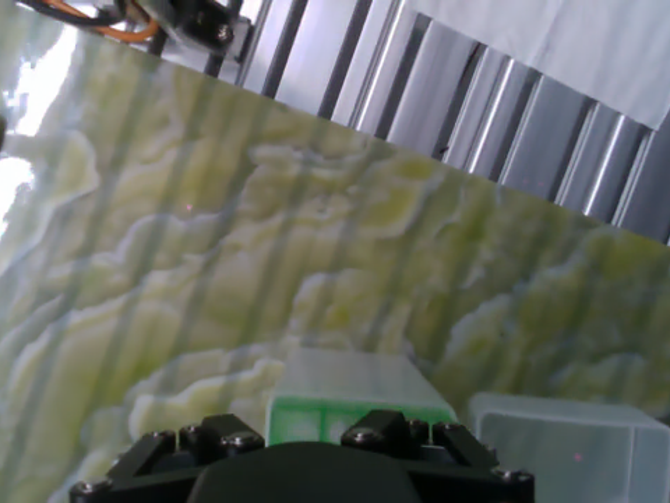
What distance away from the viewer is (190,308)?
16.37 inches

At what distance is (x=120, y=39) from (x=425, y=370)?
11.61 inches

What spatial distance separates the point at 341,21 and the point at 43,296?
0.267 meters

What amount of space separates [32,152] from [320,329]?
22.2 centimetres

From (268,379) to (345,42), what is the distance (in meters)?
0.228

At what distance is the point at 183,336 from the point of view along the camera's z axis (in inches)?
16.40

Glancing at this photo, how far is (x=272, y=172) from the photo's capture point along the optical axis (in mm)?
413

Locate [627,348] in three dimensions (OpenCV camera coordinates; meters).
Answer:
(0.191, 0.063, 0.421)

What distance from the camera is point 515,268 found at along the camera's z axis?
41.8 cm

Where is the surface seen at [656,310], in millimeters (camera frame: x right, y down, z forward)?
(209, 39, 420)

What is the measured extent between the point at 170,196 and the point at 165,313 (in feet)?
0.255

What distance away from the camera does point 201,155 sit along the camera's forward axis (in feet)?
1.353

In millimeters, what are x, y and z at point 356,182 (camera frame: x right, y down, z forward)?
(14, -45, 414)

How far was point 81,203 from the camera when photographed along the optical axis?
1.353 ft

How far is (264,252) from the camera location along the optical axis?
0.415 m

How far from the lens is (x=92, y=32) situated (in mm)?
408

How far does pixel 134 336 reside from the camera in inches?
16.38

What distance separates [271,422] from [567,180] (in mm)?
257
